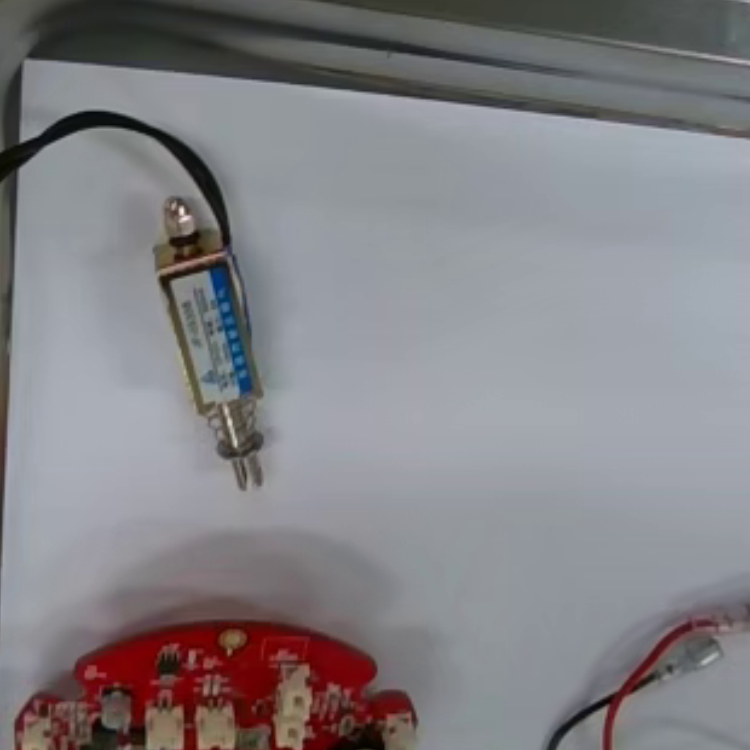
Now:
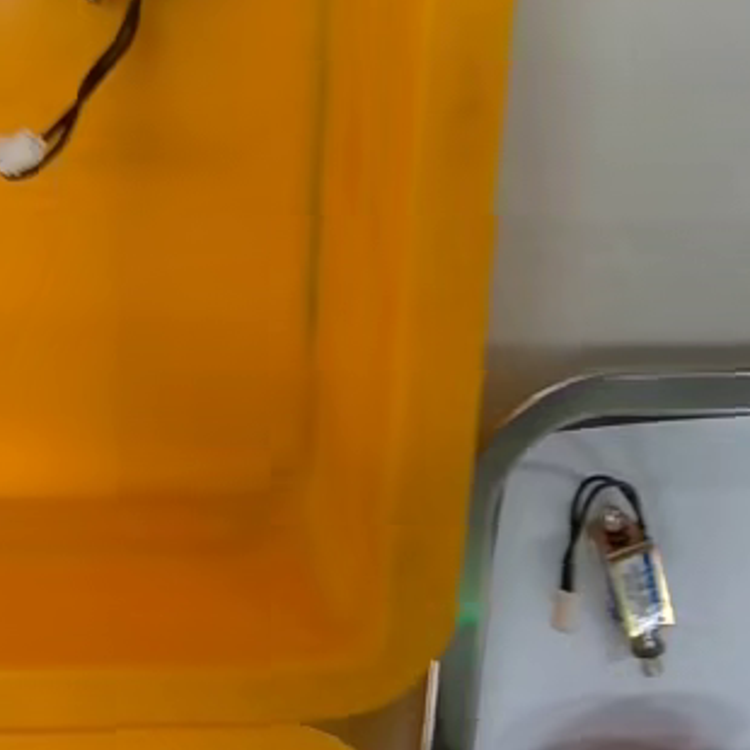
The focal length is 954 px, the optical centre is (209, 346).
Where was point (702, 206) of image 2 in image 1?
out of view
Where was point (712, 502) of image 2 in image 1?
[348, 231]
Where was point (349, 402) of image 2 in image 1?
out of view
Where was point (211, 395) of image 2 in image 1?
out of view
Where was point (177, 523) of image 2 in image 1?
out of view
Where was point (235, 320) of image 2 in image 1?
out of view
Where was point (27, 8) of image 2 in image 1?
out of view
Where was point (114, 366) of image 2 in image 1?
out of view
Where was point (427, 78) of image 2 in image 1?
out of view
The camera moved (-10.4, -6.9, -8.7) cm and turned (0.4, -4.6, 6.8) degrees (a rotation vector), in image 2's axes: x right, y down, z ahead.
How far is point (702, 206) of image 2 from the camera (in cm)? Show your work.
Match in image 1: out of view, so can't triangulate
Depth by eye ≈ 24.0 cm
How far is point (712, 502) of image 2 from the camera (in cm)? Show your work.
Match in image 1: (348, 231)
Lens distortion: small
Without the rotation = (348, 231) rotated by (-0.4, 4.6, -6.8) degrees = (412, 216)
Disparity in x = 412 - 712 = -300 px
Pixels from centre = 412 - 209 = 203 px
Depth = (focal length · move right - pixels from centre · move ahead) / disparity = (954 · (-10.4) - 203 · (-8.7)) / (-300) = (-9921.6 - (-1766.1)) / (-300) = -8155.5 / (-300) = 27.2 cm
